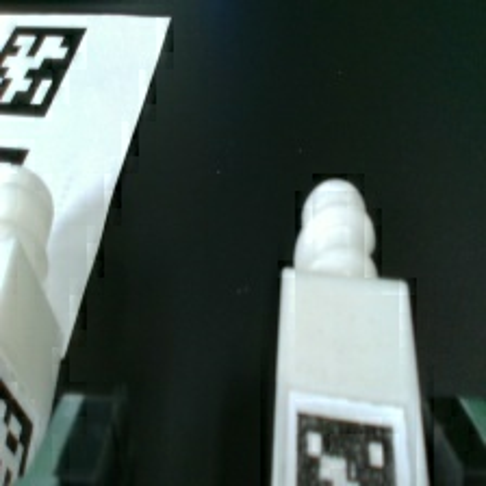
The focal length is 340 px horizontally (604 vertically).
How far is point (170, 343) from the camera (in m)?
0.12
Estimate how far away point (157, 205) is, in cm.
14.8
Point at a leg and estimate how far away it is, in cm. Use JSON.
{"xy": [348, 326], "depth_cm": 8.5}
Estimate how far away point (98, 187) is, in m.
0.15
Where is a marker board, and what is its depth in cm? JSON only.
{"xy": [83, 120], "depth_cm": 17.5}
